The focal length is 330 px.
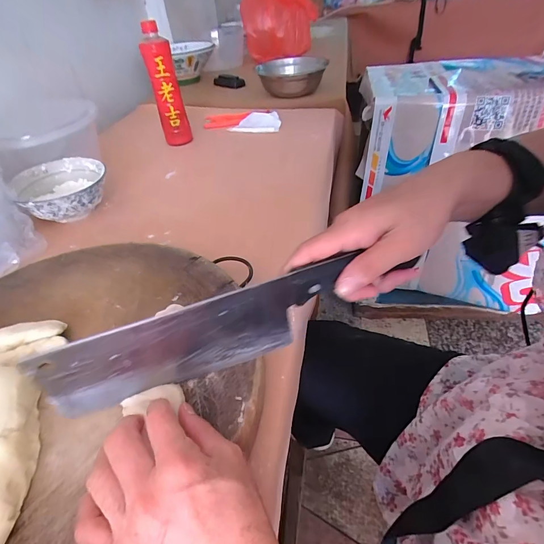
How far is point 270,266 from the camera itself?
1.126 metres

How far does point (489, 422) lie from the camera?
0.856 ft

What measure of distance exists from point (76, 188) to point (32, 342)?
401 millimetres

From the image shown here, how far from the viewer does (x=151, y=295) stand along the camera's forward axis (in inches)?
14.16

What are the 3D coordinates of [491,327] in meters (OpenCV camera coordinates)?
(0.778, 0.196, 1.187)

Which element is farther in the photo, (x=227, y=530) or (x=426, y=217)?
(x=426, y=217)

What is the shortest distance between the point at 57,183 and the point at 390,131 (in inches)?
27.38

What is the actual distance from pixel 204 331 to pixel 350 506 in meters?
0.830

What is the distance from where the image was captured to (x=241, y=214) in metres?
0.979

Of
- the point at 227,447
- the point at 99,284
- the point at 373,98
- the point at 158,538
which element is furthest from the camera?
the point at 373,98

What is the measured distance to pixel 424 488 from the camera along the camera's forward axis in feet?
1.041

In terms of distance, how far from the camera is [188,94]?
101.0 centimetres

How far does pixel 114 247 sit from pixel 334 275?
30.7cm

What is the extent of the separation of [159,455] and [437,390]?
13.22 inches

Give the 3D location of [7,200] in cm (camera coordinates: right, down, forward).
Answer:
(-38.0, -10.3, 48.1)

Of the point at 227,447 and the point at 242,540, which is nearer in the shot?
the point at 242,540

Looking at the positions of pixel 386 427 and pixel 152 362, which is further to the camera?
pixel 386 427

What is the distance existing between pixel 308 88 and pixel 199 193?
40.7cm

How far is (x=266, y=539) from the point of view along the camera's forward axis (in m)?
0.185

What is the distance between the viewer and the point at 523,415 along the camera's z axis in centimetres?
25.5

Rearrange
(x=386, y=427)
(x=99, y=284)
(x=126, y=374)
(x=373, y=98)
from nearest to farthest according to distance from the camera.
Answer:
(x=126, y=374) < (x=99, y=284) < (x=386, y=427) < (x=373, y=98)

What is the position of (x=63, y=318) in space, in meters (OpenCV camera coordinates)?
(-0.213, 0.047, 0.343)

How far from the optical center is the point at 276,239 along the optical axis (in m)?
1.084
